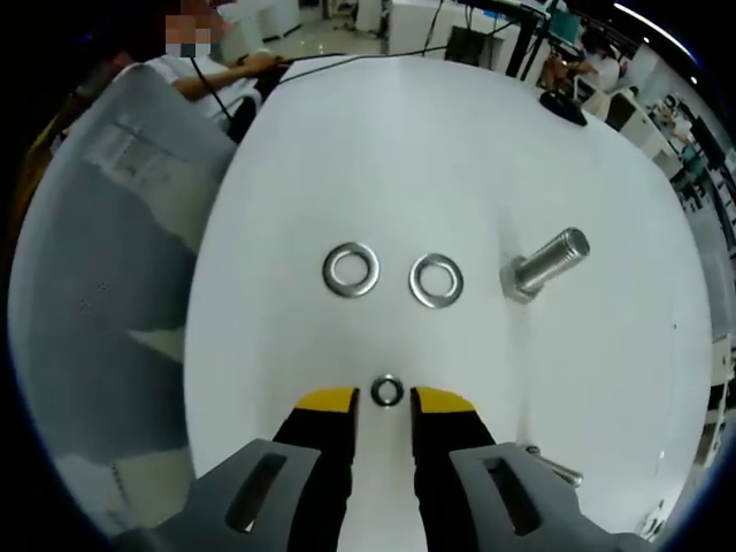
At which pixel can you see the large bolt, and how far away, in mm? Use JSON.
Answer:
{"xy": [546, 265], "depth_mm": 110}

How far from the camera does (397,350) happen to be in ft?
0.450

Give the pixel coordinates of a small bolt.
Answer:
(552, 466)

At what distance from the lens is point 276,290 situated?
148mm

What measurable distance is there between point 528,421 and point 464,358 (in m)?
0.070

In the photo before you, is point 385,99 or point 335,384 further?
point 385,99

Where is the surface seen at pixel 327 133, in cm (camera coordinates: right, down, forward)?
(-4.6, -13.8, 19.6)

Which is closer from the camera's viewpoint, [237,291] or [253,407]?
[253,407]

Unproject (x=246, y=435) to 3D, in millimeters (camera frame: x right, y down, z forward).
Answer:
(-82, 98, 117)

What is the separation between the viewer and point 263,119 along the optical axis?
0.210 m

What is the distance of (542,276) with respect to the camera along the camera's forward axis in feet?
0.390

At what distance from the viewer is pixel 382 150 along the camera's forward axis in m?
0.188

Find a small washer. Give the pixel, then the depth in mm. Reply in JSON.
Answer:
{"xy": [388, 392], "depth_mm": 129}

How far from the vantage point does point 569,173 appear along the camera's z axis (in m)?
0.196

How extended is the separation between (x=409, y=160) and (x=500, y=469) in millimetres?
206

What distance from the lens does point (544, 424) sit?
0.389ft

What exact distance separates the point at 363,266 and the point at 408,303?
3.6 centimetres

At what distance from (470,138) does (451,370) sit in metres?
0.211

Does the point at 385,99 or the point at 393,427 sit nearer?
the point at 393,427

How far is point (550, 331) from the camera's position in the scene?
0.460 feet
